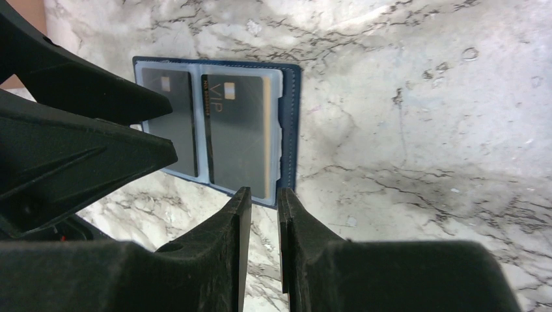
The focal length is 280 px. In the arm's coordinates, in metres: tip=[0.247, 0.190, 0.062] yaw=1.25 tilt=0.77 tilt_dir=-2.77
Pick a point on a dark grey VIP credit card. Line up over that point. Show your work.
Dark grey VIP credit card: at (236, 94)
Going straight down, the gripper lands at: (306, 165)
Error right in the picture ≈ -0.047 m
Error up in the picture ≈ 0.046 m
Picture right, in the arm's axes = (cos(yaw), sin(yaw)) = (cos(1.25), sin(1.25)) = (0.315, 0.949)
Picture up, in the arm's axes = (-sin(yaw), cos(yaw)) = (-0.949, 0.315)
Move = error right · picture right + error up · picture up = -0.047 · (0.315, 0.949) + 0.046 · (-0.949, 0.315) = (-0.058, -0.030) m
Target = tip + move = (0.247, 0.190) + (-0.058, -0.030) = (0.189, 0.160) m
Length of the move = √((-0.058)² + (-0.030)²) = 0.065 m
Already lined up (within 0.02 m)? 0.065 ≥ 0.02, so no
